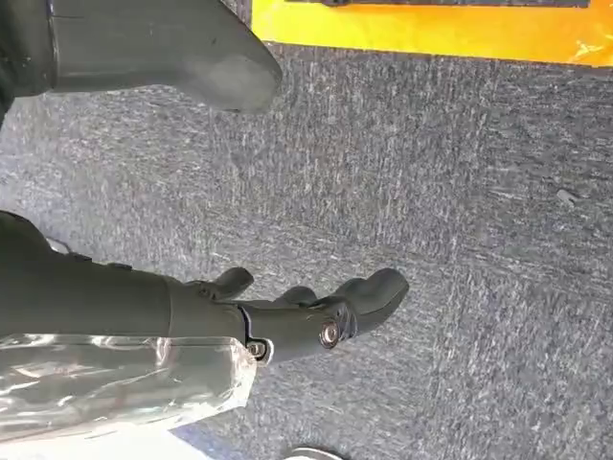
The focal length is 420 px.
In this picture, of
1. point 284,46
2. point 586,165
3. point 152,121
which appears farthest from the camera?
point 152,121

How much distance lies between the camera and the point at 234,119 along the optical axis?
77.0cm

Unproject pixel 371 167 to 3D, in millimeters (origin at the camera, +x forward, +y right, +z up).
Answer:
(676, 104, 101)

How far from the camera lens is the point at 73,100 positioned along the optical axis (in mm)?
963

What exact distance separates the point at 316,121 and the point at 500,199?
31.0 centimetres

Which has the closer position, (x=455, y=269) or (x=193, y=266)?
(x=455, y=269)

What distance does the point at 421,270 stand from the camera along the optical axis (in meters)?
0.70

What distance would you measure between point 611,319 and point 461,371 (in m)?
0.24

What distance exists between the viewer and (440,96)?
1.947ft

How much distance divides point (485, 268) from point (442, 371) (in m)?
0.22

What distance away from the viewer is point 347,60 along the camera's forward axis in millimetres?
638

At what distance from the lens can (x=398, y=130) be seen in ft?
2.09

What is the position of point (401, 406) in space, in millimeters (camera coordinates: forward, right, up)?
(817, 187, -348)

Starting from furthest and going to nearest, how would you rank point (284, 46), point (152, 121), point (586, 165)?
point (152, 121) → point (284, 46) → point (586, 165)

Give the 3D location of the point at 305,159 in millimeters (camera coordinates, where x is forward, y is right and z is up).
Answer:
(728, -3, 123)

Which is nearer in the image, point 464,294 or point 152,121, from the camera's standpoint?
point 464,294

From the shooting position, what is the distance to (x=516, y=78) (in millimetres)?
544

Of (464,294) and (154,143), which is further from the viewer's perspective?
(154,143)

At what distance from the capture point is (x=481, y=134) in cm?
58.6

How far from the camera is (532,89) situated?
540mm

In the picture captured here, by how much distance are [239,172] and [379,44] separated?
0.34 meters

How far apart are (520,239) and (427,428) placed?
42.8cm

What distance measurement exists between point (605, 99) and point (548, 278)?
25.0 cm
